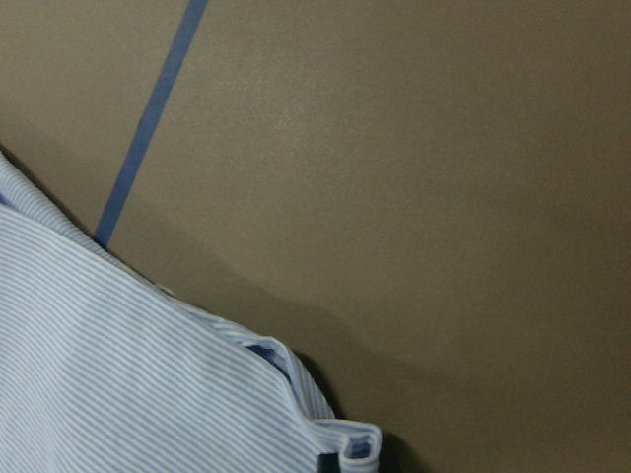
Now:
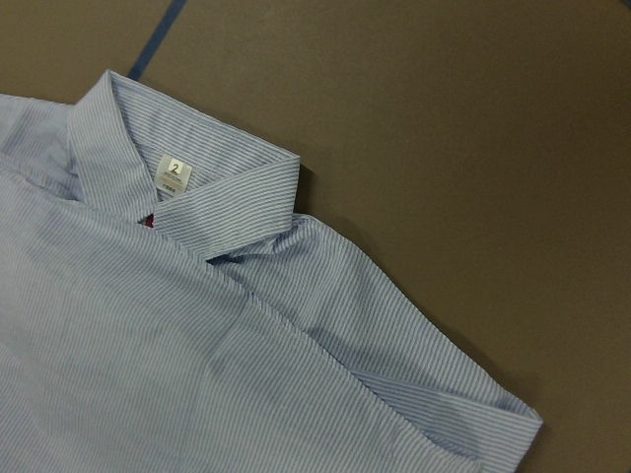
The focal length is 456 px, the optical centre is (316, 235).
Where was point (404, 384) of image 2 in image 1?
out of view
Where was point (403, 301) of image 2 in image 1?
out of view
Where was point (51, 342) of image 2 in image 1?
out of view
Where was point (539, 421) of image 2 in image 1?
out of view
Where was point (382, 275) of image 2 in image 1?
out of view
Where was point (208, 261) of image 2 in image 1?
out of view
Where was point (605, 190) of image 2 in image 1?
out of view
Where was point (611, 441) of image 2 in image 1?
out of view
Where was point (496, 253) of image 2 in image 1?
out of view
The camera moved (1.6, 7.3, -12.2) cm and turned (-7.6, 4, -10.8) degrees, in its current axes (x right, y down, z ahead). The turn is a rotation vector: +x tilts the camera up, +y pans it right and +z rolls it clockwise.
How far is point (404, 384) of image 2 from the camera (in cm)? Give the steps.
Match in image 1: out of view, so can't triangulate
Depth by eye ≈ 26.5 cm
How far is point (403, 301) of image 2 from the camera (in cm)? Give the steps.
Match in image 1: out of view, so can't triangulate
Depth by eye ≈ 26.9 cm
